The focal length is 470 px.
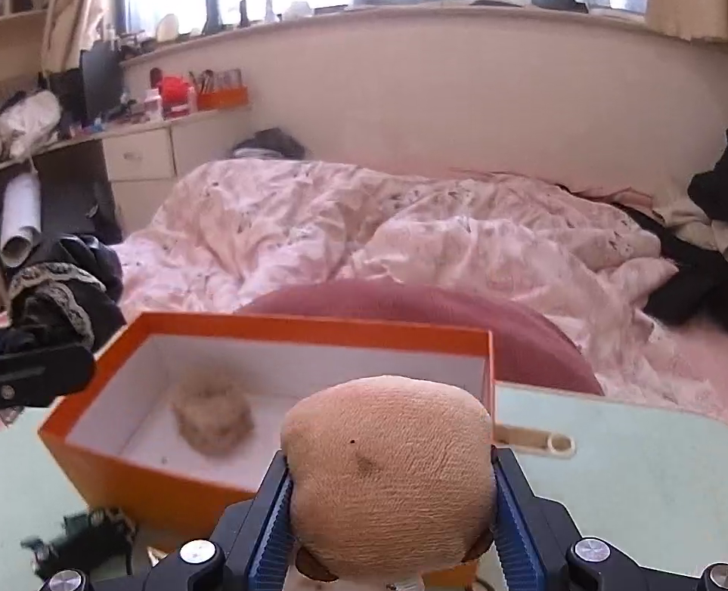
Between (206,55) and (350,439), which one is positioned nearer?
(350,439)

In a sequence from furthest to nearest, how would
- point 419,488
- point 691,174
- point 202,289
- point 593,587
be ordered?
1. point 691,174
2. point 202,289
3. point 419,488
4. point 593,587

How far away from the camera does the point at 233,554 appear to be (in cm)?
7.1

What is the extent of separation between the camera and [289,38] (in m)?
1.32

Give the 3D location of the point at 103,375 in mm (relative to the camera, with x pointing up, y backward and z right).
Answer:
(-49, -268, -170)

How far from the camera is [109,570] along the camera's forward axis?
0.622 feet

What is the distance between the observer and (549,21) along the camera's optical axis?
3.498 ft

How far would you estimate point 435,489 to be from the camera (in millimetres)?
90

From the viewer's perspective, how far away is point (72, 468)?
0.685 ft

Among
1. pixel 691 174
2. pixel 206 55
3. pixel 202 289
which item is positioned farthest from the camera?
pixel 206 55

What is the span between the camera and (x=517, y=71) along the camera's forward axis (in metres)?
1.17

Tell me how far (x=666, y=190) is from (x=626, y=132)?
0.650 ft

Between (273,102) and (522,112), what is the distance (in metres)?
0.79

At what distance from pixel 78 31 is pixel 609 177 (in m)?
1.84

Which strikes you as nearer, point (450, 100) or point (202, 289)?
point (202, 289)

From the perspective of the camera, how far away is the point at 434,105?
1.31 m

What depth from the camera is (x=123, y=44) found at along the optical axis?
4.598 ft

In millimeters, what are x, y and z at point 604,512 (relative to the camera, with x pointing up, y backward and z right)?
(-119, -214, 132)

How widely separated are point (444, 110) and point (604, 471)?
49.70 inches

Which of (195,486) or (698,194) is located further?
(698,194)

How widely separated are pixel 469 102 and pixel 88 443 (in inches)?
51.62

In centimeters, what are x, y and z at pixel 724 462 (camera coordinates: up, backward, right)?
(-10.7, -22.7, 23.8)

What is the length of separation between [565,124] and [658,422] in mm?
1133
